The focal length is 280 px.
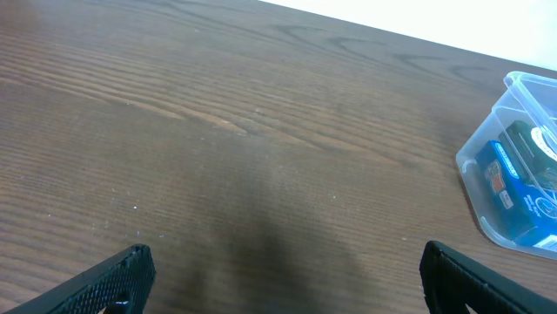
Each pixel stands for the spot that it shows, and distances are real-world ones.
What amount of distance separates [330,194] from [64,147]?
226mm

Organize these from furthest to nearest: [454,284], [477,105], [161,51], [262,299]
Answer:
[477,105], [161,51], [262,299], [454,284]

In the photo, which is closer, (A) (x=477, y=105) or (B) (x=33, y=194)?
(B) (x=33, y=194)

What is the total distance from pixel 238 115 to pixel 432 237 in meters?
0.212

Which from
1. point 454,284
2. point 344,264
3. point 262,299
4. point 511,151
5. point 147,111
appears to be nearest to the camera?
point 454,284

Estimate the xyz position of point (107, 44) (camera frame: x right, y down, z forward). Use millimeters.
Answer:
(-209, -136, 337)

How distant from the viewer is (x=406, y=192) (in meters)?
0.263

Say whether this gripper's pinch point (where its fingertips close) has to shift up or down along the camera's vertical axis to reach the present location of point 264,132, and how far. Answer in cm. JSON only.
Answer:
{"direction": "up", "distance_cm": 5.9}

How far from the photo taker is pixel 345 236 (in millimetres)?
222

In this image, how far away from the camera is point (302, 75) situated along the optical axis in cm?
36.5

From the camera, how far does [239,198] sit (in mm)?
228

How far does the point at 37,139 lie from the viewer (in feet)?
0.760

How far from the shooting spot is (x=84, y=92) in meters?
0.277

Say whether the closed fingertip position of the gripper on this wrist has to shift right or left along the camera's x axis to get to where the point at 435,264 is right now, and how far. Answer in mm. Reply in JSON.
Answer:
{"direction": "right", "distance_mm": 47}

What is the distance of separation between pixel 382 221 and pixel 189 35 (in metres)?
0.338

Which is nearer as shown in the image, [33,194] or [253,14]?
[33,194]

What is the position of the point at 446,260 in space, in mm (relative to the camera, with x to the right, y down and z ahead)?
(47, 29, 79)

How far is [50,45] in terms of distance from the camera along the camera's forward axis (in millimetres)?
317

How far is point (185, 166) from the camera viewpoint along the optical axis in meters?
0.240

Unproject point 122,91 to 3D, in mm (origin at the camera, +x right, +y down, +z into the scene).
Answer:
(-163, -68, 288)

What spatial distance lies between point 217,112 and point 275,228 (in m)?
0.139

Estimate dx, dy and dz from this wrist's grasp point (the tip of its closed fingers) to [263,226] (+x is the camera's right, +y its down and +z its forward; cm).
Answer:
(-1.2, 1.9, 12.1)

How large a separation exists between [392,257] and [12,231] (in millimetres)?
265

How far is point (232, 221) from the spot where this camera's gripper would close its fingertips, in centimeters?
12.5

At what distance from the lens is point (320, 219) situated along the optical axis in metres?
0.229

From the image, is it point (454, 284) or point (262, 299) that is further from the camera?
point (262, 299)

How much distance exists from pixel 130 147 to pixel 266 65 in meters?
0.199
